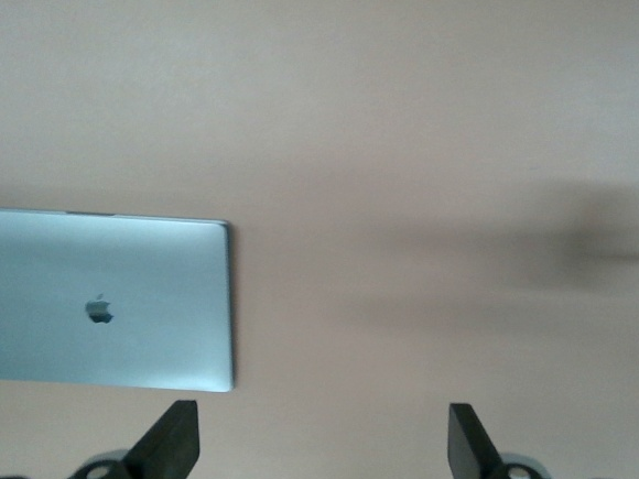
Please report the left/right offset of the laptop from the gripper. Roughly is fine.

261 millimeters to the left.

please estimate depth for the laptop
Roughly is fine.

487 millimeters.

